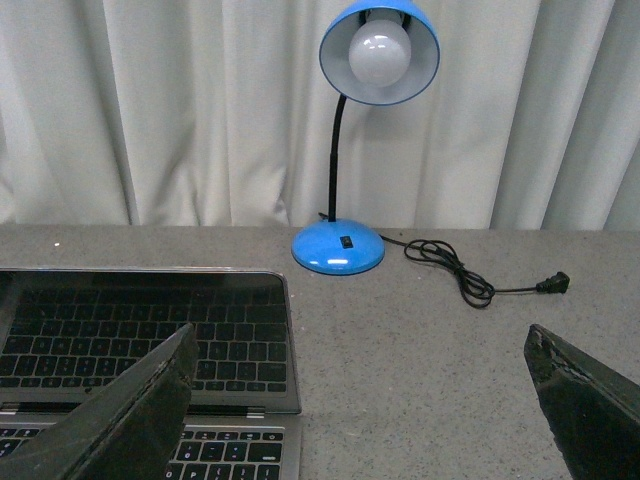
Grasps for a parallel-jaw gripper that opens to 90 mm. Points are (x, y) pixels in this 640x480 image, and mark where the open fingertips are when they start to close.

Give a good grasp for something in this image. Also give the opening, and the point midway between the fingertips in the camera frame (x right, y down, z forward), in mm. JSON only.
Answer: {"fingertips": [[541, 279], [556, 296]], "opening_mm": 37, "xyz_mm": [304, 57, 527]}

